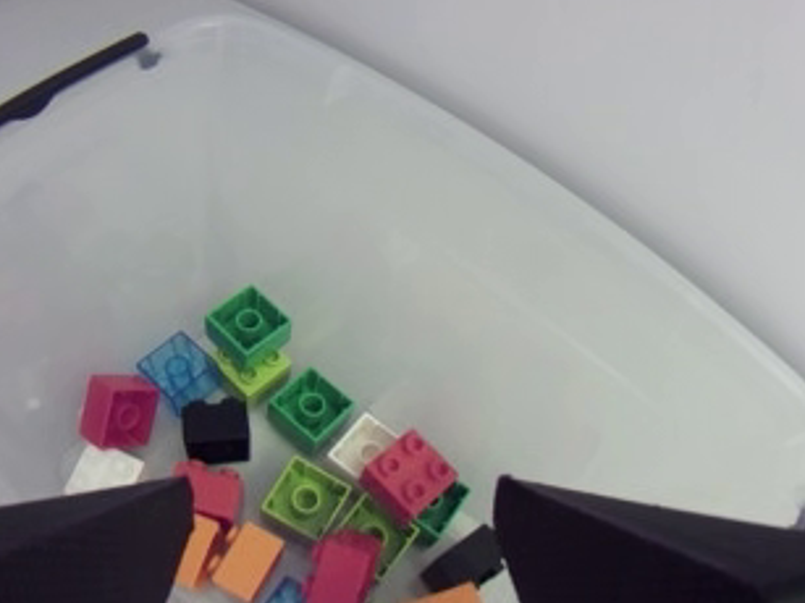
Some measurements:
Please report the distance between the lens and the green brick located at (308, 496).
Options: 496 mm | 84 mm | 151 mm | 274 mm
274 mm
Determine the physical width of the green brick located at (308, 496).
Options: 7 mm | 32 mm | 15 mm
32 mm
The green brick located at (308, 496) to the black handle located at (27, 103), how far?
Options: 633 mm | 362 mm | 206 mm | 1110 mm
206 mm
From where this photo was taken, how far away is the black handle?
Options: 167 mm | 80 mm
167 mm
